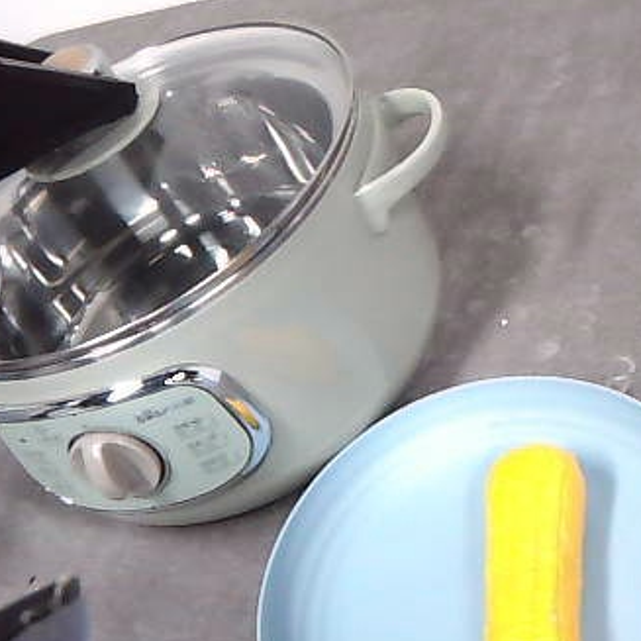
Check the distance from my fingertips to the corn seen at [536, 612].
That's about 19.9 centimetres.

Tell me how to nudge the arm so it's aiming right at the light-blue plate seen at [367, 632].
I'd say 1.3 centimetres to the left and 14.7 centimetres down.

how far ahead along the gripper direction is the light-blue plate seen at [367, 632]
20.9 centimetres from the fingertips.

